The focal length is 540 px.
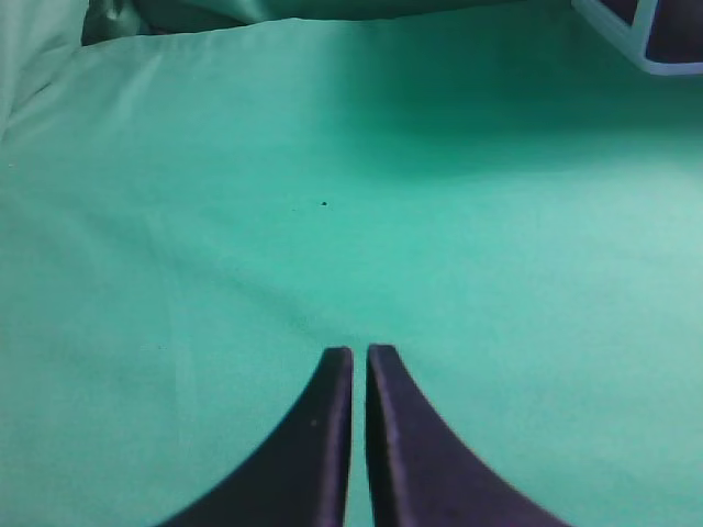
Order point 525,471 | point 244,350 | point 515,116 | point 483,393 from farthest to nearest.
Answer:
point 515,116, point 244,350, point 483,393, point 525,471

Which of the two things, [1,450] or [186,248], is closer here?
[1,450]

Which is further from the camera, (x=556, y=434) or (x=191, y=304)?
(x=191, y=304)

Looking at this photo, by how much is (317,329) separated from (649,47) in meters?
0.42

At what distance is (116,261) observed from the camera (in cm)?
36.0

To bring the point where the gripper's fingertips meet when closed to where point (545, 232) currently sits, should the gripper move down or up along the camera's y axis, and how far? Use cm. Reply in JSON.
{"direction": "up", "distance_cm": 4.0}

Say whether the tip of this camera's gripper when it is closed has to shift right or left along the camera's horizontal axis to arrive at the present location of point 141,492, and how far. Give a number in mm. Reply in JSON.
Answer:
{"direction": "left", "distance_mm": 94}

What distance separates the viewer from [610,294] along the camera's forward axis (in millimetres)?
297

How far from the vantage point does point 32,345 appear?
0.31 m

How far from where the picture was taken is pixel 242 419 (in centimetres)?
26.0

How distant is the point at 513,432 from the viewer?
0.793 feet

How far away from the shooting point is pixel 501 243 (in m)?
0.34

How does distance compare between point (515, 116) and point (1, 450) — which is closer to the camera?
point (1, 450)

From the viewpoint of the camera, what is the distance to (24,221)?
405 millimetres

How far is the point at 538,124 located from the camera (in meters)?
0.45

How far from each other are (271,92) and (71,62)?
0.934ft

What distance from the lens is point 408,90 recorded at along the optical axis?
20.33 inches

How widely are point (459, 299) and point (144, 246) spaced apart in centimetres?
21.4

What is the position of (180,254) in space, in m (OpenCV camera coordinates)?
(-0.114, 0.006, 0.360)

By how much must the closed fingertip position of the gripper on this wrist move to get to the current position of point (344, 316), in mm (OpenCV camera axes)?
(-6, 8, 183)

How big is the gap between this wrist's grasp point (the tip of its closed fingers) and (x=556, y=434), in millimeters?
156

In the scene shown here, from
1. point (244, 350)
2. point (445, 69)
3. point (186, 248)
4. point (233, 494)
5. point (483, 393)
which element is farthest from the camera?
point (445, 69)

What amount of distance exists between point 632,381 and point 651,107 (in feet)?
0.95

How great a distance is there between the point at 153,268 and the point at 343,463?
0.30 m

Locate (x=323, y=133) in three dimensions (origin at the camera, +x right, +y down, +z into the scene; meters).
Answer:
(-0.024, -0.097, 0.467)

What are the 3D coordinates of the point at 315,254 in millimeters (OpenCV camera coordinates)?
(-23, 5, 347)

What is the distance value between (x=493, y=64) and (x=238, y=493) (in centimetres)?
54.7
